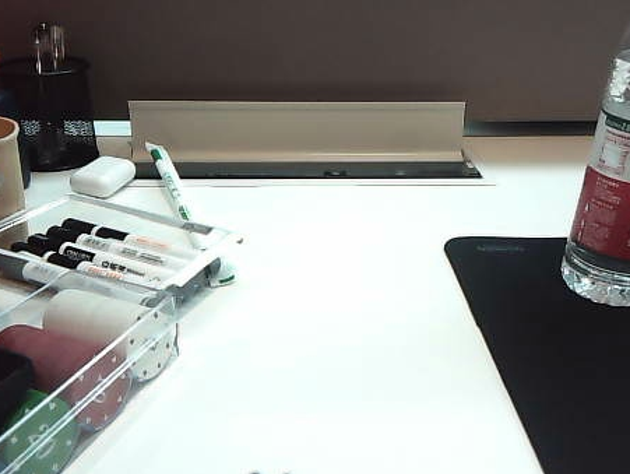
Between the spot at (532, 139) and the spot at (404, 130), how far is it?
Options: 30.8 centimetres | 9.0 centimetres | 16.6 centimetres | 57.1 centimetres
16.6 centimetres
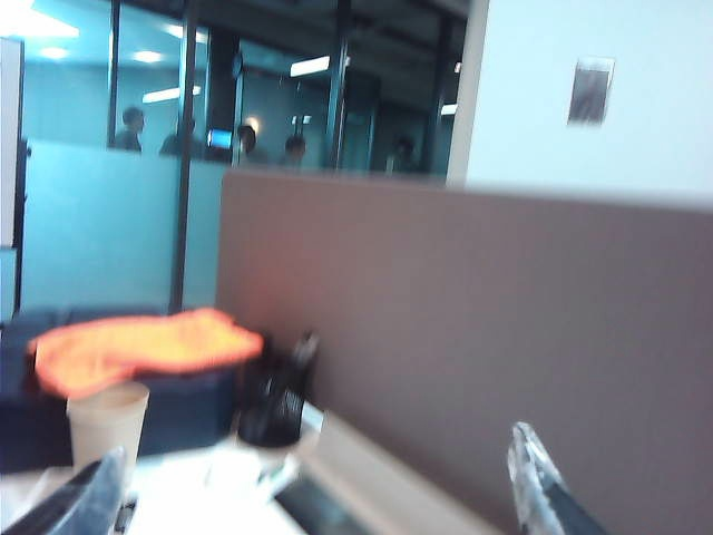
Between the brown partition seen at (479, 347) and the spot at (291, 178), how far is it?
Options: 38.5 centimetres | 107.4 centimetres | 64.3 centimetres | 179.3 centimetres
38.5 centimetres
